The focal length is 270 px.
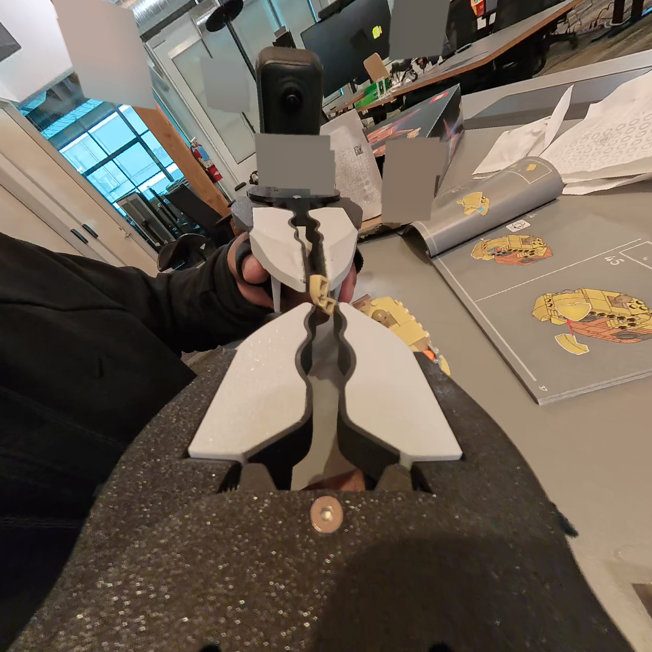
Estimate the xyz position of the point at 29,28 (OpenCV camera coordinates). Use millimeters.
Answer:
(-2941, -2951, 2716)

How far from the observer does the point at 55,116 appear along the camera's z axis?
3.447 metres

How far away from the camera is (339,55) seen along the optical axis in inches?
184.33

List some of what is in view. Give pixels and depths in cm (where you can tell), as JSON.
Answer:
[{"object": "tan brick model", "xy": [398, 325]}, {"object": "open instruction booklet", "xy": [564, 299], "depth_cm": 19.1}]

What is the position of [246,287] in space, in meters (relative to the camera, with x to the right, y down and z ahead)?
(-0.078, -0.038, 0.269)

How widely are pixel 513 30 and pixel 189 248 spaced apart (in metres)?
2.869

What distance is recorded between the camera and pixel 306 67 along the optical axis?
0.572 ft

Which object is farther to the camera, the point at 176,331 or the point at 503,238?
the point at 176,331

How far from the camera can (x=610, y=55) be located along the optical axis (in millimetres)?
2657

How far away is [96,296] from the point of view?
27.9 centimetres

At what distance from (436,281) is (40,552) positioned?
0.333m

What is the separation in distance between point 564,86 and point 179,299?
2.293ft

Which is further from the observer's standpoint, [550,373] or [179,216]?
[179,216]

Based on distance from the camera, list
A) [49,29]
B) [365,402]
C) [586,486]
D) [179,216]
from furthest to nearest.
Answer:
[49,29] > [179,216] > [586,486] > [365,402]

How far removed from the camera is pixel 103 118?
4.028 meters

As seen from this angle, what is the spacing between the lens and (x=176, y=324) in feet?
1.187

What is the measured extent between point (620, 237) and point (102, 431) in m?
0.411

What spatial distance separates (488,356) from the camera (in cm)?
19.1
